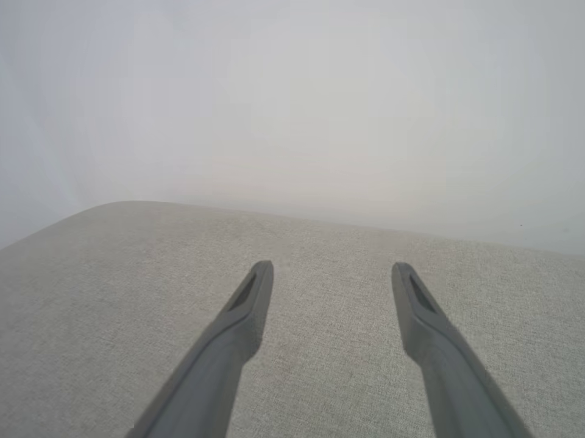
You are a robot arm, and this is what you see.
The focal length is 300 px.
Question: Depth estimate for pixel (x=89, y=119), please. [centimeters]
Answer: 76.1

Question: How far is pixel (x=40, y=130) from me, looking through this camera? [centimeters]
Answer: 86.5

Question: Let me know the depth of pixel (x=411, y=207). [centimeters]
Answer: 52.4

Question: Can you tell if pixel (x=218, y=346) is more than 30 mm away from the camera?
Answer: yes

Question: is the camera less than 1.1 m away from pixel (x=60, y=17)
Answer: yes

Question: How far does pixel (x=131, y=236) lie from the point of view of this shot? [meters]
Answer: 0.460

